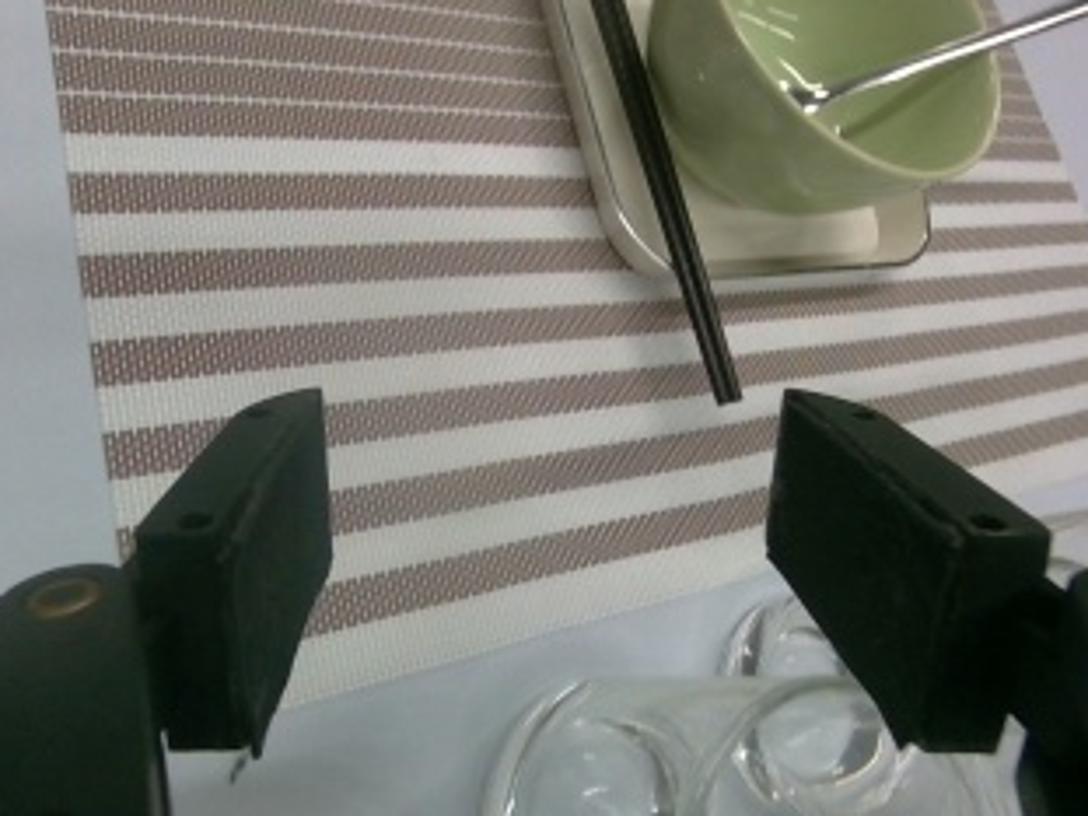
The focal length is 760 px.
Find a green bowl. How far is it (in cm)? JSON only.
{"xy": [767, 141], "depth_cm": 22.0}
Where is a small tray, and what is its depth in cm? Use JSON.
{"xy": [757, 243], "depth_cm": 27.5}
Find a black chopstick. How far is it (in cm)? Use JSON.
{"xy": [715, 369], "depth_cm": 22.7}
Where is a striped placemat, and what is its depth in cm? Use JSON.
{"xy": [344, 246], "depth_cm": 21.4}
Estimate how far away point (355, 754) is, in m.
0.179
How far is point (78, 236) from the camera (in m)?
0.186
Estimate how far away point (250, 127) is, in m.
0.213
